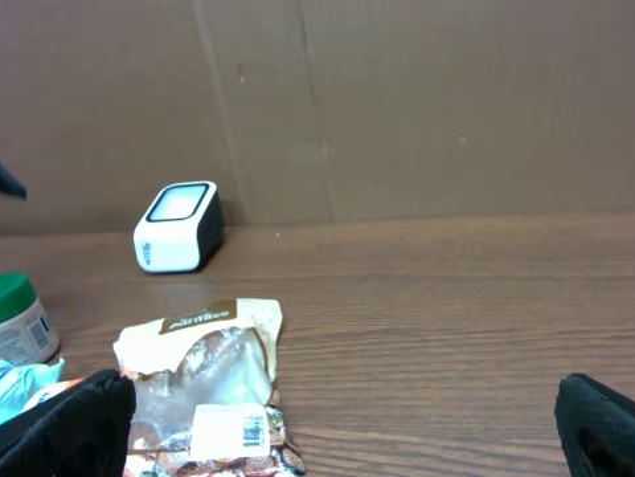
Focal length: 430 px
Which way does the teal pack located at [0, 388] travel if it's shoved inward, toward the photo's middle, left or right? right
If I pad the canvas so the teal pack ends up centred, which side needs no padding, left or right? right
